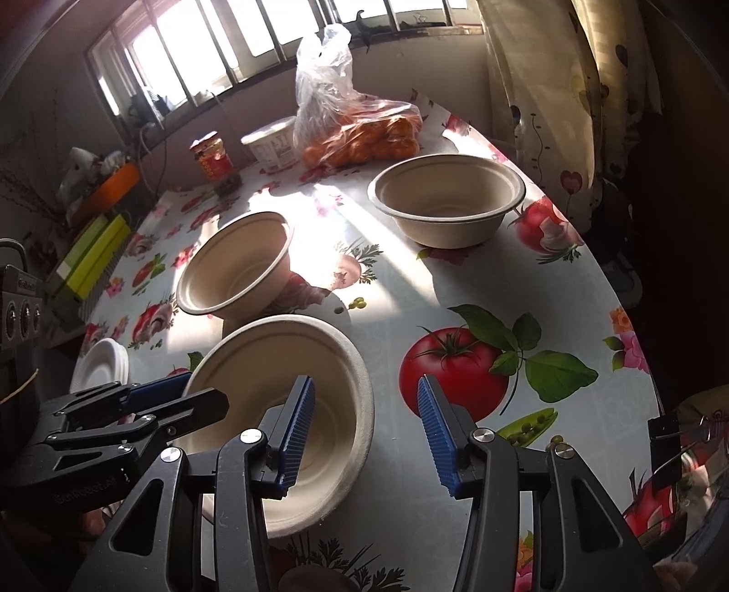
Of pixel (587, 192) and pixel (177, 171), the one nearer the lens is pixel (587, 192).
Pixel (356, 486) sits 5.5 inches from the camera.
Ranking pixel (305, 543) and pixel (409, 230) by depth, the farther comes out as pixel (409, 230).
The direct distance between pixel (378, 395) and pixel (177, 171) works out to 34.6 inches.
The camera sees pixel (386, 360) at a depth of 7.3 inches.
The range from the camera to pixel (378, 395) is 6.8 inches.
